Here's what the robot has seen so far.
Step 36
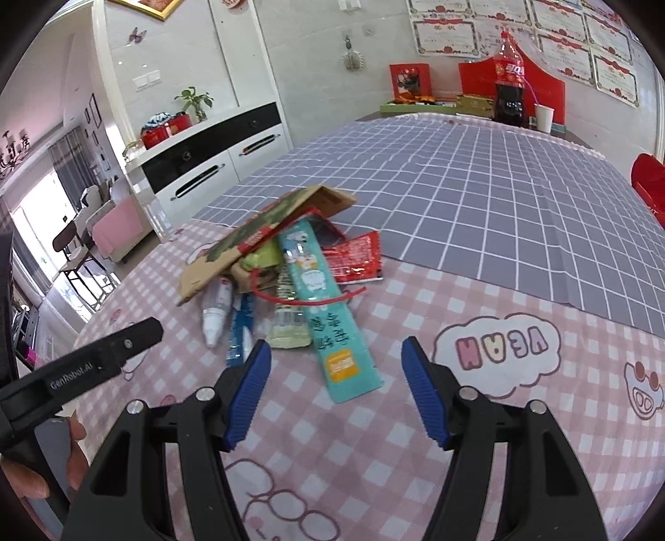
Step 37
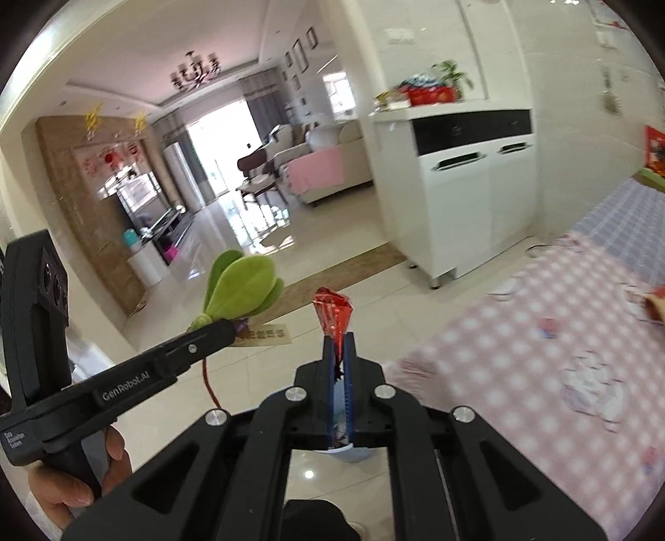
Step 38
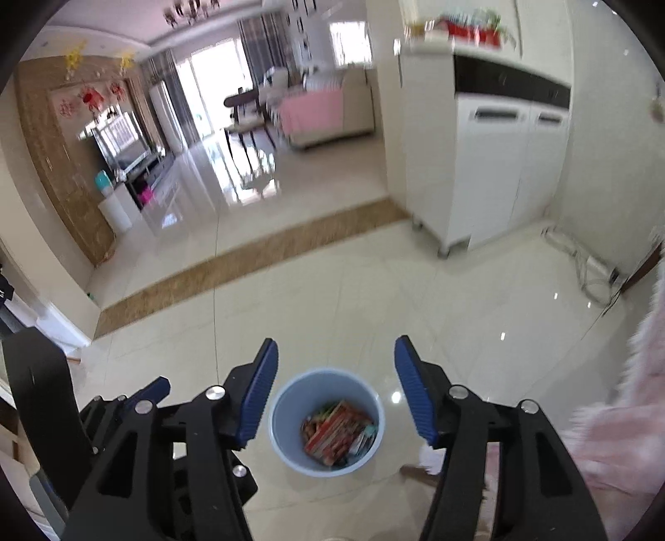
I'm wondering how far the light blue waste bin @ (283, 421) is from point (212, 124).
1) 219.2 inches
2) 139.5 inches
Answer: 1
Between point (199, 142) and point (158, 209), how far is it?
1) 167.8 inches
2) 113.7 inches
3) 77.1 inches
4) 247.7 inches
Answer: 2
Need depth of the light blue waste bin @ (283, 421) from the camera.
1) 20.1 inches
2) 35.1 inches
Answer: 1
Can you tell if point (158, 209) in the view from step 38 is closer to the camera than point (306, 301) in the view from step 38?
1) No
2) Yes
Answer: 1
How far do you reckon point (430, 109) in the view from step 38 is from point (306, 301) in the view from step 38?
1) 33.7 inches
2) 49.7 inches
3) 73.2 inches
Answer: 1
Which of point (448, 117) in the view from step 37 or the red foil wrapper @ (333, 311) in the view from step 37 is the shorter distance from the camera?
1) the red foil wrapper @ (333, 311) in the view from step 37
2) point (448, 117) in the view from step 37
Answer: 1
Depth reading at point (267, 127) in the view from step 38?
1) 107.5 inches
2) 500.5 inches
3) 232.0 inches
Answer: 1
